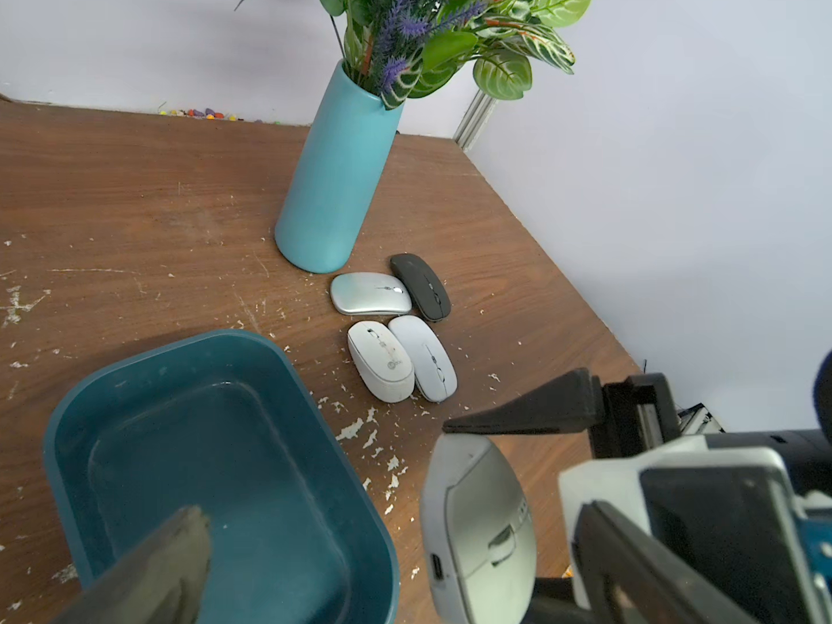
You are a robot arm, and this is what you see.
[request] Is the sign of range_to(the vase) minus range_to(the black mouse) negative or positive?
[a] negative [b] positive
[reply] [a] negative
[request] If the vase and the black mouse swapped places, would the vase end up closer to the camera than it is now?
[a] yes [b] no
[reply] [b] no
